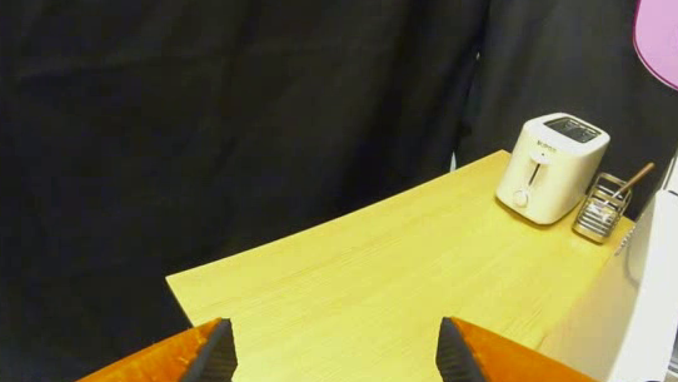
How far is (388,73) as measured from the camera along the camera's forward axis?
69.5cm

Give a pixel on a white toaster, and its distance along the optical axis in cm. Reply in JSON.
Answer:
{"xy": [552, 167], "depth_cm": 54.6}

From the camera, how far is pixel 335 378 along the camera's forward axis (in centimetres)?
34.1

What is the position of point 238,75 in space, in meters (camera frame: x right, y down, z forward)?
(-0.148, -0.189, 0.547)

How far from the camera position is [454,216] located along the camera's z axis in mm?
592

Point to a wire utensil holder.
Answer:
(602, 207)

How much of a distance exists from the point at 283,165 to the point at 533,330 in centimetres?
48.5

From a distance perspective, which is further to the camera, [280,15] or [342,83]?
[342,83]

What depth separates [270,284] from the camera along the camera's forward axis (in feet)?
1.409

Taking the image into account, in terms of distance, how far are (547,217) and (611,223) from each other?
0.398 feet

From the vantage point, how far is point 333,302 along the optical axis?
422 mm

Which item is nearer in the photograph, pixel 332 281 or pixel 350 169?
pixel 332 281

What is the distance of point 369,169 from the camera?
0.840m

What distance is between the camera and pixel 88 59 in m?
0.412

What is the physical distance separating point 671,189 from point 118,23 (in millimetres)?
640

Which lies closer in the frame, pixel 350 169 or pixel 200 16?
pixel 200 16

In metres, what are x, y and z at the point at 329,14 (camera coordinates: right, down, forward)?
(-0.015, -0.313, 0.571)

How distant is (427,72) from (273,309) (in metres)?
0.621

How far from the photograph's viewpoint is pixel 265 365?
13.47 inches
